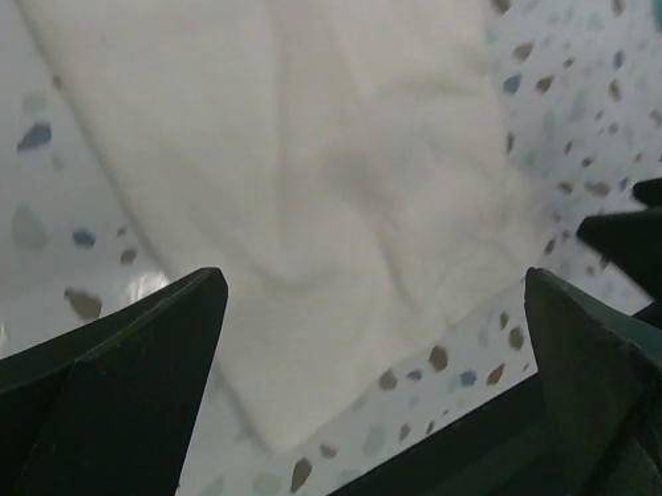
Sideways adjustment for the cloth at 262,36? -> It comes to 6cm left.
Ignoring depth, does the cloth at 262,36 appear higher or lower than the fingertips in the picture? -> In the picture, the cloth at 262,36 appears higher than the fingertips.
